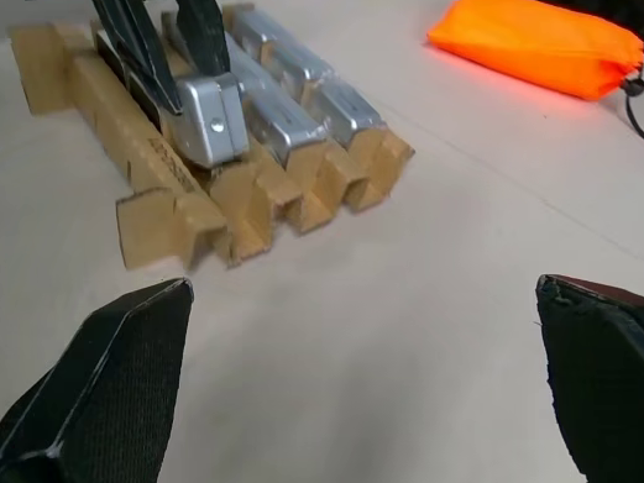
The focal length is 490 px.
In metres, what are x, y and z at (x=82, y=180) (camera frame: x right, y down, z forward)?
(-0.137, -0.035, 0.277)

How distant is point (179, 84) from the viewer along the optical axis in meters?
0.23

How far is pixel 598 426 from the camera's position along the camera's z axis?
7.5 cm

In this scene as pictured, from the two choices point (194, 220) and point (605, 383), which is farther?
point (194, 220)

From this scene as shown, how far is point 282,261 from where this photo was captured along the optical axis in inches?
10.67

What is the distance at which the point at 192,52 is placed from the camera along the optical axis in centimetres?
26.4

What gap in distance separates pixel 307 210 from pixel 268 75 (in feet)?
0.32

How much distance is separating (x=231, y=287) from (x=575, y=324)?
0.626 ft

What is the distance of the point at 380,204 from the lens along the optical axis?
1.059 feet

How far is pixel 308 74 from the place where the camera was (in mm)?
324

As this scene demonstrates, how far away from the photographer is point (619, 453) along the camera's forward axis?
0.228ft

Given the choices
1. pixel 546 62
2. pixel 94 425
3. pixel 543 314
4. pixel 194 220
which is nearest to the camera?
pixel 94 425

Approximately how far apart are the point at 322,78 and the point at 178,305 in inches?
10.49

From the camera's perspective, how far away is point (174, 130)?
252mm

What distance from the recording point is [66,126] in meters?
0.30

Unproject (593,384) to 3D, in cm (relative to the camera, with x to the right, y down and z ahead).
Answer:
(4.3, 2.3, 7.7)

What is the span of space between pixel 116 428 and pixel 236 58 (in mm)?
288

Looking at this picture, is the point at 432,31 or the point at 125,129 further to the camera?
the point at 432,31

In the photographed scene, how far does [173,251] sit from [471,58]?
38.4cm

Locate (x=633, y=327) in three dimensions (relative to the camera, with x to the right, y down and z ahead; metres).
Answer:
(0.045, 0.012, 0.070)

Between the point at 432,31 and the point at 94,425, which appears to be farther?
the point at 432,31

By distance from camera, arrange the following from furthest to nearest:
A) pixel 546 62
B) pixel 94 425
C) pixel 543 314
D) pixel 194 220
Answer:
pixel 546 62, pixel 194 220, pixel 543 314, pixel 94 425
